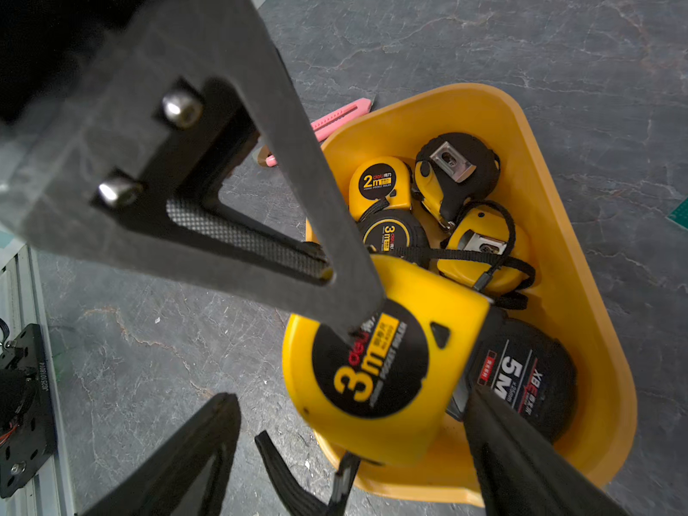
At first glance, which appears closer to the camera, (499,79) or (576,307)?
(576,307)

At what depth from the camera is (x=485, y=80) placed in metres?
0.290

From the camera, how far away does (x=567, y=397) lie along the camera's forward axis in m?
0.151

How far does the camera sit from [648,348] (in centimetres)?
17.5

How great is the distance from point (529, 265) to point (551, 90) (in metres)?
0.178

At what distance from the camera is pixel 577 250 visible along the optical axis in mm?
148

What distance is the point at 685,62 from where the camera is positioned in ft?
0.725

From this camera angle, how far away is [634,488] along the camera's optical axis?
15.9 centimetres

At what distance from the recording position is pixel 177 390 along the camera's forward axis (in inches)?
11.98

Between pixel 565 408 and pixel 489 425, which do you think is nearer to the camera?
pixel 489 425

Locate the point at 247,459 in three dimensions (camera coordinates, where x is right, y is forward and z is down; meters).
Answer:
(-0.080, 0.250, 0.158)

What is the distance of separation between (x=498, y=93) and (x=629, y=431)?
195mm

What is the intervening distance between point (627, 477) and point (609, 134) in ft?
0.738

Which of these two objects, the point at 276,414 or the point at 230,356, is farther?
the point at 230,356

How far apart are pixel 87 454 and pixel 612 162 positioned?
22.04 inches

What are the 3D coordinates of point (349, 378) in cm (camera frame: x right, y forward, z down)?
(0.2, 8.3, 3.2)

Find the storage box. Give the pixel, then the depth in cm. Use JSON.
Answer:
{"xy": [571, 277], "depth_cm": 15.1}

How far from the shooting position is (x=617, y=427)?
0.123 meters
